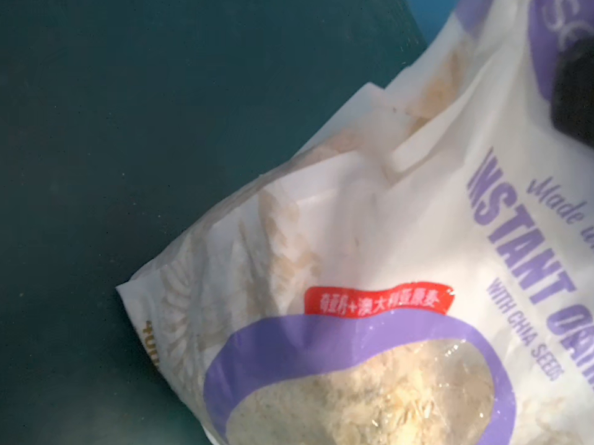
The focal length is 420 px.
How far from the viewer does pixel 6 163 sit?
0.573ft

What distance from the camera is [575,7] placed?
0.07 m

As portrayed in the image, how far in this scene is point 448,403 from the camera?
0.11 m

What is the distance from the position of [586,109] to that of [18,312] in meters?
0.18

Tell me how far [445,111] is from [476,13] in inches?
0.83

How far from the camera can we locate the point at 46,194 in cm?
18.0

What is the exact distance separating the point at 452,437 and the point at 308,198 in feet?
0.24

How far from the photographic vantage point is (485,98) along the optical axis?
8.7cm

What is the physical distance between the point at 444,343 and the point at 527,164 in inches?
1.83

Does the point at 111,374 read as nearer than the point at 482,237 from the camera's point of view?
No

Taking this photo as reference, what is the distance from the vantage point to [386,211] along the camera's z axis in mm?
97

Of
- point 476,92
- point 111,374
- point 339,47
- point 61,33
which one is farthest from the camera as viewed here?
point 339,47

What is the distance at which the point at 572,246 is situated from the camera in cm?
9.0

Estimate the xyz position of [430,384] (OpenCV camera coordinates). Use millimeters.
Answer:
(36, 41, 106)

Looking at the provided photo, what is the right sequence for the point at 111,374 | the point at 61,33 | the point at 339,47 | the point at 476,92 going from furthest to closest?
the point at 339,47, the point at 61,33, the point at 111,374, the point at 476,92

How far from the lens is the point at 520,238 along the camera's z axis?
0.305ft

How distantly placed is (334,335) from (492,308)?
0.134 ft

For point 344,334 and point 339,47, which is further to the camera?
point 339,47

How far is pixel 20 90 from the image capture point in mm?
185

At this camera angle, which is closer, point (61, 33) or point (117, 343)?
point (117, 343)

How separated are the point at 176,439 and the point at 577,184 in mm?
174

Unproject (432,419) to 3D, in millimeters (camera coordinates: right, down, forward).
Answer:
(37, 50, 107)

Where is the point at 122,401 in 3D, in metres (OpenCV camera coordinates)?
(-0.066, 0.066, 0.174)
